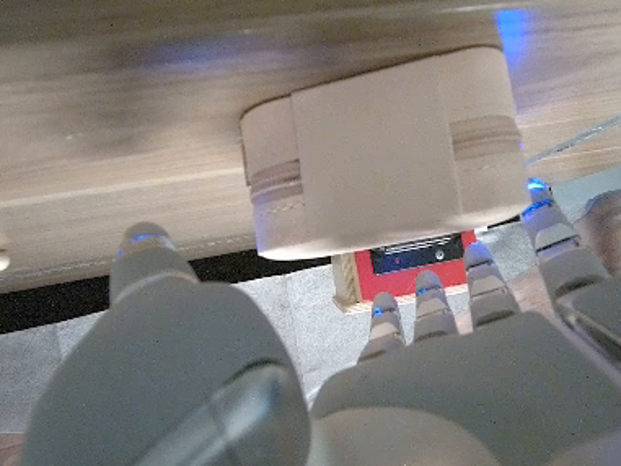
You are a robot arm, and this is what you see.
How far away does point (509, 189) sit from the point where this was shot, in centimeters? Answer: It's roughly 10.6cm from the lens.
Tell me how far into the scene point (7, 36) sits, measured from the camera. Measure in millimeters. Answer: I'd estimate 86mm.
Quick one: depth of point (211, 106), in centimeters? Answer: Around 12.4cm.
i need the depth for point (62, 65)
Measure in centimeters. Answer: Depth: 9.3cm.
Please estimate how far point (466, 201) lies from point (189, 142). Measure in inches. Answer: I get 4.3in.
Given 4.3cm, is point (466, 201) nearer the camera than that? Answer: no
